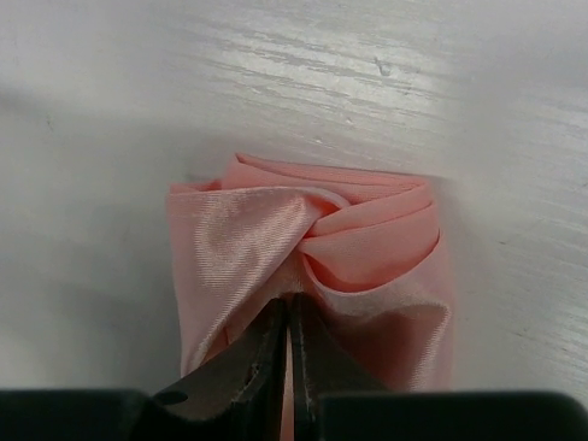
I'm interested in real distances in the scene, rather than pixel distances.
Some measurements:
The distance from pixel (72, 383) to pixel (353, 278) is 0.15 m.
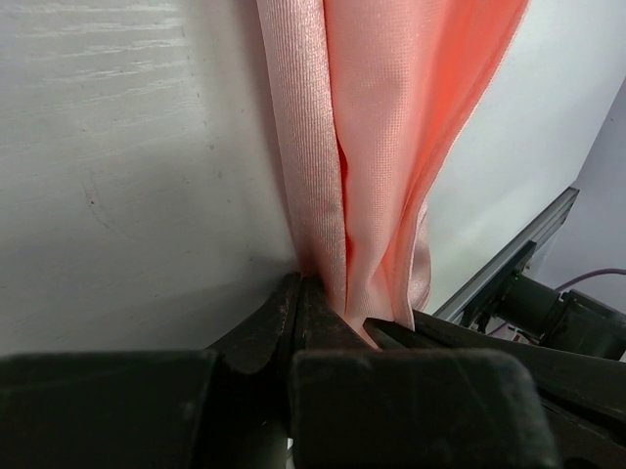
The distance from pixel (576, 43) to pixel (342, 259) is 0.29 m.
